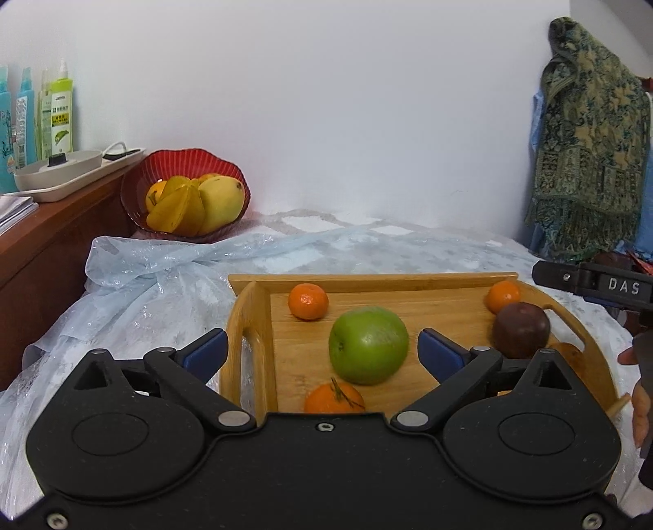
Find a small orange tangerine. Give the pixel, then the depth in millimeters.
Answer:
[308, 301], 272 millimeters

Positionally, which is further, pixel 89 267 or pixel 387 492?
pixel 89 267

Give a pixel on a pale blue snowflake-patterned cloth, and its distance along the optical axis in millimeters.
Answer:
(163, 277), 318 millimeters

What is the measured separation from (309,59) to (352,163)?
239 mm

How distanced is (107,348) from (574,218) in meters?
0.914

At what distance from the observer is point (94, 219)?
346 mm

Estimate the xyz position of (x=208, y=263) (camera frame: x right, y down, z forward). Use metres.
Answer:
(-0.143, 0.008, 0.355)

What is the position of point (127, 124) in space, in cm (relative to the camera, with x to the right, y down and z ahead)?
(-42.5, -28.3, 50.7)

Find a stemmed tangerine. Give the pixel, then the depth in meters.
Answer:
[335,398], 0.176 meters

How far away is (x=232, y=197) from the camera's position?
43.2 centimetres

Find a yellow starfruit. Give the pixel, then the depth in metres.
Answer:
[178, 208], 0.375 metres

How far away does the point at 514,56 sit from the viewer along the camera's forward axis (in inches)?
20.40

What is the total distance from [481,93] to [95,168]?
0.789 metres

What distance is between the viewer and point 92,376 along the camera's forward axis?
0.070 meters

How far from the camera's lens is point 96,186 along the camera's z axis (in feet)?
1.128

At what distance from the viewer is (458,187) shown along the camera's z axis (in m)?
0.673

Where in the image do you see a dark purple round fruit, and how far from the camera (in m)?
[521,329], 0.238 m

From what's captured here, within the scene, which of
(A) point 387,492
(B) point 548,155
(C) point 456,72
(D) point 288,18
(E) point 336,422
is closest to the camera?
(A) point 387,492

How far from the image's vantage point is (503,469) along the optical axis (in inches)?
1.53

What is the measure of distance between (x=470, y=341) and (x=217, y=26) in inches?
26.40

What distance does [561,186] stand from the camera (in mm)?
558

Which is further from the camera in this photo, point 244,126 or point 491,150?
point 491,150

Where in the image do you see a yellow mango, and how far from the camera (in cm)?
(220, 202), 42.3 cm
